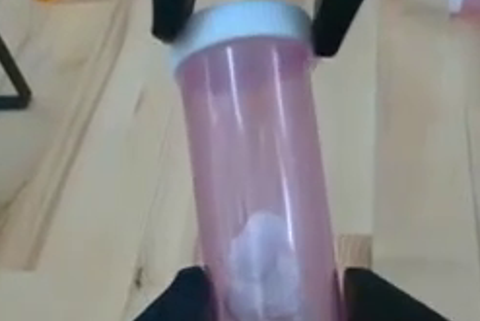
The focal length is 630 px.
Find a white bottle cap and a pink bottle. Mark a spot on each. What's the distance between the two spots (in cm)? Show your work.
White bottle cap: pixel (243, 18), depth ≈ 10.2 cm
Pink bottle: pixel (243, 59), depth ≈ 10.3 cm
Gap in the image plane ≈ 0.6 cm
Depth gap = 10.3 − 10.2 = 0.1 cm
Distance = √(gap in the image plane² + depth gap²) = √(0.6² + 0.1²) = 0.6 cm
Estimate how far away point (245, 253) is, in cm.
10.0
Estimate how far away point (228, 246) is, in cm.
10.1
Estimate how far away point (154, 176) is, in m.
0.32
